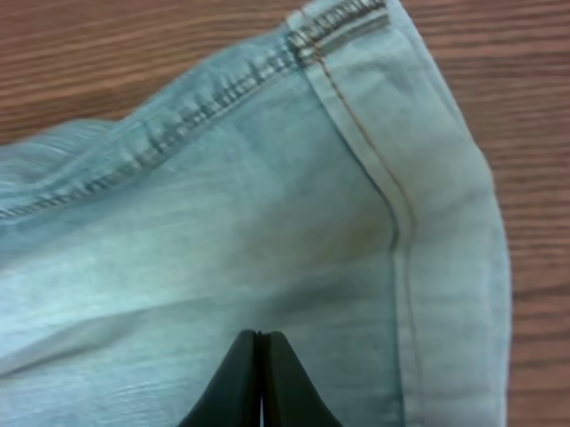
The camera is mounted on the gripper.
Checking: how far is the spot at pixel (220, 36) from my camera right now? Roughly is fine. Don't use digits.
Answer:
seventeen centimetres
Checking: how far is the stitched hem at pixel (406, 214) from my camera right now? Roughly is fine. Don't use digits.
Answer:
sixteen centimetres
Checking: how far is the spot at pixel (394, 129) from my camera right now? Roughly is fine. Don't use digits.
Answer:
sixteen centimetres
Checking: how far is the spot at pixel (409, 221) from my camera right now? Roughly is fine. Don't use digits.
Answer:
sixteen centimetres
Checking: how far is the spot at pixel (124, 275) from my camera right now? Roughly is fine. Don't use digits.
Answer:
seventeen centimetres
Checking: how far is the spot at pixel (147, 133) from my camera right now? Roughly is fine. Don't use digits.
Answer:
seventeen centimetres
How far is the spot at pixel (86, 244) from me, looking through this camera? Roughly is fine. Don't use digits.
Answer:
seventeen centimetres
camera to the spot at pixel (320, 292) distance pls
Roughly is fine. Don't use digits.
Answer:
sixteen centimetres
